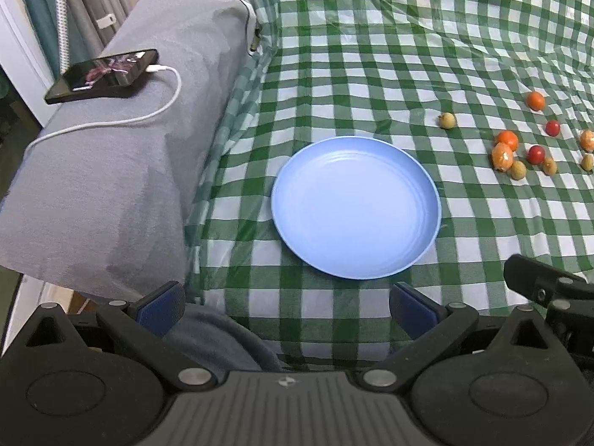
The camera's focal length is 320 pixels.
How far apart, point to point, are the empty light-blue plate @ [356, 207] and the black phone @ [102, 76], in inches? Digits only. 13.3
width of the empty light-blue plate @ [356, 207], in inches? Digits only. 7.7
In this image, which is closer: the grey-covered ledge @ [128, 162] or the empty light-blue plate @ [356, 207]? grey-covered ledge
